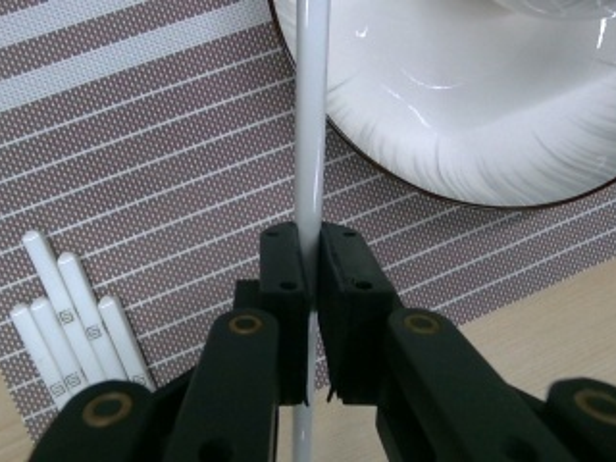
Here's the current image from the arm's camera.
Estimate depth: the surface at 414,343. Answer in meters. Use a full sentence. The range from the camera to the surface at 414,343 is 0.068 m.
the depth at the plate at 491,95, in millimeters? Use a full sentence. The distance between the lens and the plate at 491,95 is 184 mm.
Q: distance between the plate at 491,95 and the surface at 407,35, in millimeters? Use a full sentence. A string stretched from the plate at 491,95 to the surface at 407,35 would measure 44 mm.
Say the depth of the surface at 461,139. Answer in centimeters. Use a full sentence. The range from the camera to the surface at 461,139 is 18.1 cm.
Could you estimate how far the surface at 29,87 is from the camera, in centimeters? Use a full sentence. From the lens, the surface at 29,87 is about 15.3 cm away.
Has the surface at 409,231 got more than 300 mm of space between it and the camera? No
